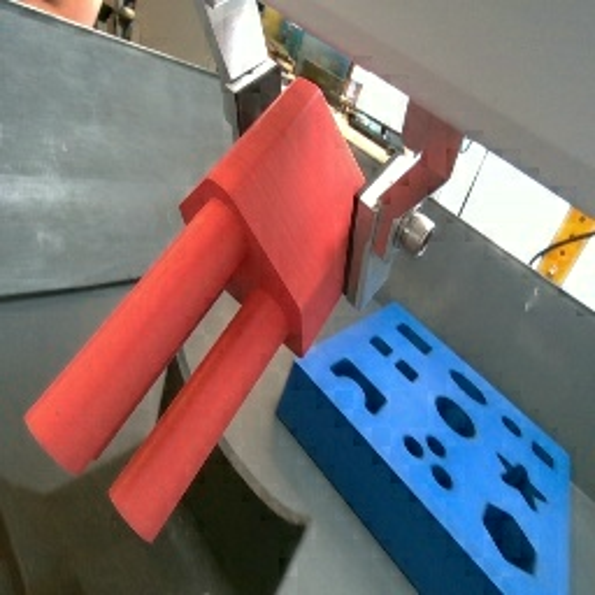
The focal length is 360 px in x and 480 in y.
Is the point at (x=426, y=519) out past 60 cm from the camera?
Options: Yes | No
No
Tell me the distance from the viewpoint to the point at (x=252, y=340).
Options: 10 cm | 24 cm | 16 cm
10 cm
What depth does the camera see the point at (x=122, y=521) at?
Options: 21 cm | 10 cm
21 cm
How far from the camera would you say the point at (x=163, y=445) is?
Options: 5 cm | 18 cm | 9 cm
9 cm
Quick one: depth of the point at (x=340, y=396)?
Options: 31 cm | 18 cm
31 cm
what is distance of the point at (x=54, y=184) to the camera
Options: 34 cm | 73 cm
34 cm
